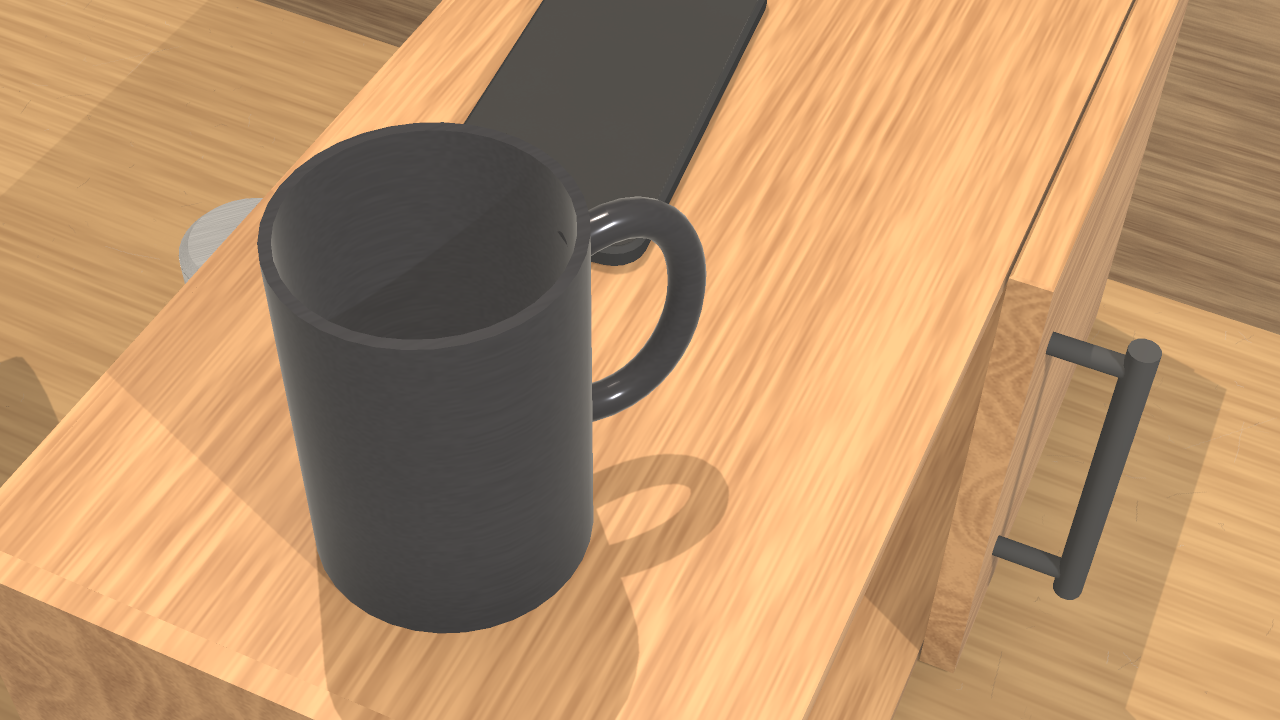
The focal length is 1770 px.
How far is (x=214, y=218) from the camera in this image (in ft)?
2.195

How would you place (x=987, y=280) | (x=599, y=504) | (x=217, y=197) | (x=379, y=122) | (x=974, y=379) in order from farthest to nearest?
(x=217, y=197), (x=974, y=379), (x=379, y=122), (x=987, y=280), (x=599, y=504)

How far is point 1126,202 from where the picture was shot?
748 mm

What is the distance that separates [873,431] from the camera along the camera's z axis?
49.6cm

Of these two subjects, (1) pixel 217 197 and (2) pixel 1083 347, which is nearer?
(2) pixel 1083 347

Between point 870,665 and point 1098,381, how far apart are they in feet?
0.644

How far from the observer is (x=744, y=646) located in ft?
1.467

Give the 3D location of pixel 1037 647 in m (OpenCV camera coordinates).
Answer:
(0.158, 0.114, 0.703)

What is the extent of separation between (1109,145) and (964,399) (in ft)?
0.716

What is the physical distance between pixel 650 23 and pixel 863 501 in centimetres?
20.9

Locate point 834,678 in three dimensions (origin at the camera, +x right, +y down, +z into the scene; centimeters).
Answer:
(7.5, 12.3, 68.2)

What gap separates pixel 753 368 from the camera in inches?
20.15

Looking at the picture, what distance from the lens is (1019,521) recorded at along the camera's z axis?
74.5 cm

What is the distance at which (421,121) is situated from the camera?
585 mm

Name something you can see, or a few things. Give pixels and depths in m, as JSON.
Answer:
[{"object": "mug", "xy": [470, 419], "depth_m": 0.390}]

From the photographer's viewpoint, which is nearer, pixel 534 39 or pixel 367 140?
pixel 367 140

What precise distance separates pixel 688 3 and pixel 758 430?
0.619 ft

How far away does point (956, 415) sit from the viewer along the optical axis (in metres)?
0.774
